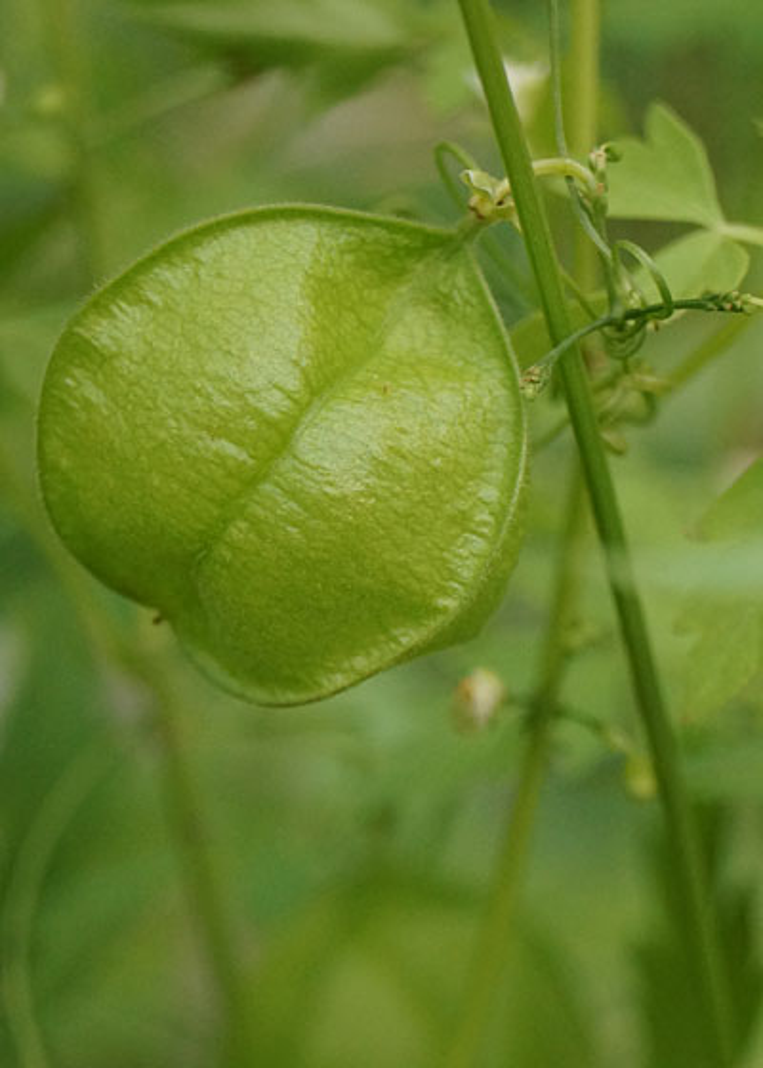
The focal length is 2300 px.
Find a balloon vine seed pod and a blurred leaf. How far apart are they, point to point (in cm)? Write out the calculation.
Balloon vine seed pod: at (290, 443), depth ≈ 13.4 cm
Blurred leaf: at (664, 174), depth ≈ 15.0 cm
Difference across the image ≈ 3.0 cm
Depth difference = 15.0 - 13.4 = 1.6 cm
Total distance = sqrt(difference across the image^2 + depth difference^2) = sqrt(3.0^2 + 1.6^2) = 3.4 cm
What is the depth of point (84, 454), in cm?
13.9
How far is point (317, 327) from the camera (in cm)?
13.7
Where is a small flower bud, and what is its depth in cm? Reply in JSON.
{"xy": [477, 700], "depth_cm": 16.6}
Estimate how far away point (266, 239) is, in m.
0.137
